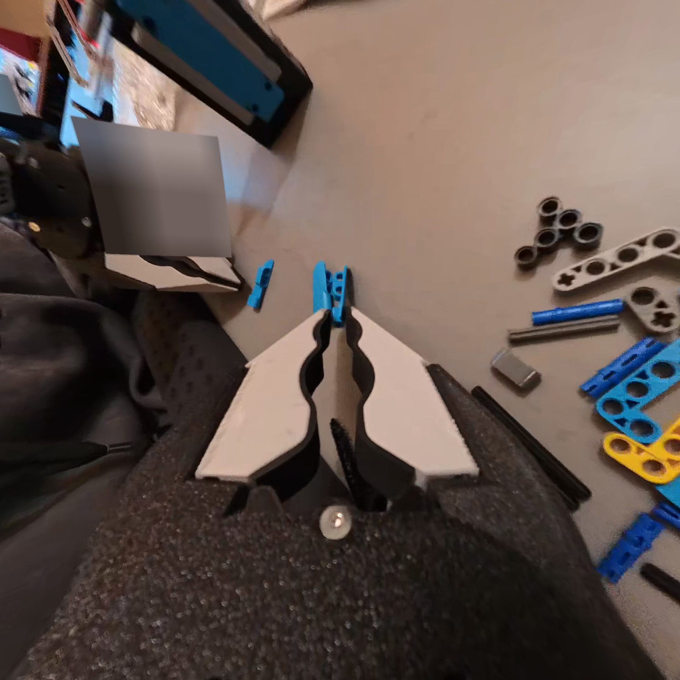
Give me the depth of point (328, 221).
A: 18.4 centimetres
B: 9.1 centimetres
A: 18.4 centimetres

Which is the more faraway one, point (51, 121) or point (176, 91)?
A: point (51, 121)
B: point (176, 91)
A: point (51, 121)

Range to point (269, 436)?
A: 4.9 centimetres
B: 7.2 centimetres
B: 7.2 centimetres

